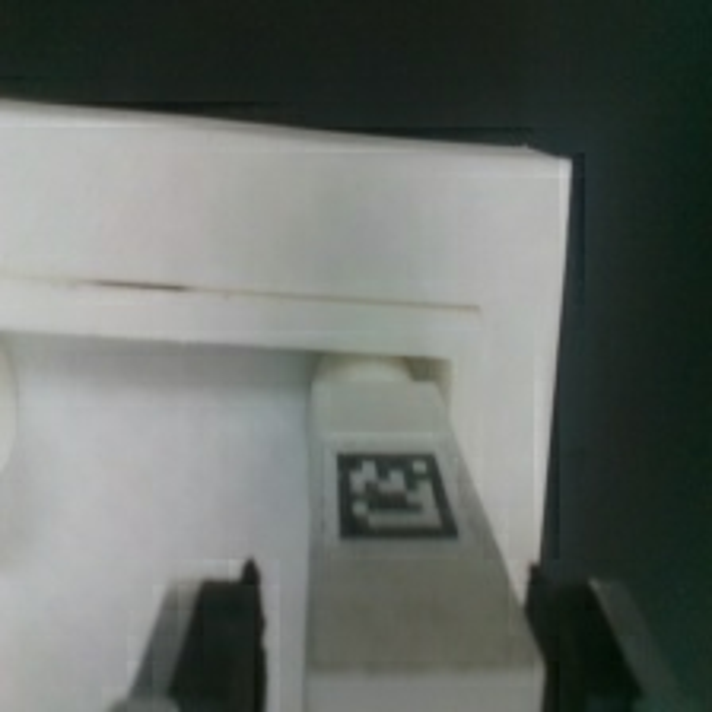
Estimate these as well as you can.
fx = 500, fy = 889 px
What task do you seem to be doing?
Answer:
Fitting a part into a panel's corner, probably assembling furniture.
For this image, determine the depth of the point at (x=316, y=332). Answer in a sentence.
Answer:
From where the picture was taken, the point at (x=316, y=332) is about 12.1 centimetres away.
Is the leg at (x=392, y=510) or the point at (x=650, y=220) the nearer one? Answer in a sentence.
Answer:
Between the leg at (x=392, y=510) and the point at (x=650, y=220), the one closer to the camera is the leg at (x=392, y=510).
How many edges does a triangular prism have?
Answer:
A triangular prism has nine edges.
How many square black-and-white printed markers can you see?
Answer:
I can see one square black-and-white marker.
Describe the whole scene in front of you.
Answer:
A white panel with a raised rim lies on a dark surface, with one of its corners in view. A pale, block-like part bearing a printed square code sits between my dark gripper fingers, its narrow-looking far end near the inside of that corner. Part of a pale rounded shape also shows at the left edge.
